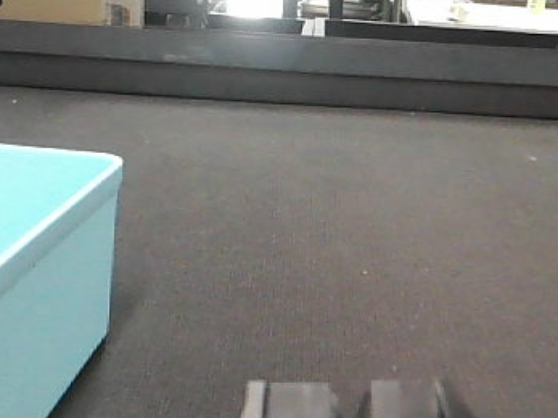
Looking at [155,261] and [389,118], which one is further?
[389,118]

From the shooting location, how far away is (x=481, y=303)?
508 mm

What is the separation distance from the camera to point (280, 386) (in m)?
0.106

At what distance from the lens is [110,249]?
1.442 ft

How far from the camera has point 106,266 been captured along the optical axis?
17.32 inches

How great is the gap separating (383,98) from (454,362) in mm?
619

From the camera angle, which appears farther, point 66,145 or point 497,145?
point 497,145

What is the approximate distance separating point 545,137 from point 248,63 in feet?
1.222

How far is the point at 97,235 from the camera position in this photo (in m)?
0.415

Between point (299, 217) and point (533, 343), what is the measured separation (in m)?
0.239

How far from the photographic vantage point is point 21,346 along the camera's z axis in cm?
34.2

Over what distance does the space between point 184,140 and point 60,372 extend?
1.560ft

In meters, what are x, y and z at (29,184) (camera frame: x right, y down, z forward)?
(-0.134, -0.013, 0.448)

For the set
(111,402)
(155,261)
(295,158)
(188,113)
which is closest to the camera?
(111,402)

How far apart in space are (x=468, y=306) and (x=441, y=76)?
1.796 ft

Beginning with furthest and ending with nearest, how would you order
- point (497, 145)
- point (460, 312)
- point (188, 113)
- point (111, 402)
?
1. point (188, 113)
2. point (497, 145)
3. point (460, 312)
4. point (111, 402)

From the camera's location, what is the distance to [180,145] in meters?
0.822

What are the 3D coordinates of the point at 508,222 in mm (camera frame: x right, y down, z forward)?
(190, 11, 648)

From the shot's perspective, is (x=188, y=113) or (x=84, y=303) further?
(x=188, y=113)

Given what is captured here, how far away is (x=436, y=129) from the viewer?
0.927 meters

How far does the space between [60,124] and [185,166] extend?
189 mm

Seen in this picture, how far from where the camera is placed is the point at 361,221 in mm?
642

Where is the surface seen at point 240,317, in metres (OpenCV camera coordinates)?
(-0.023, 0.066, 0.484)
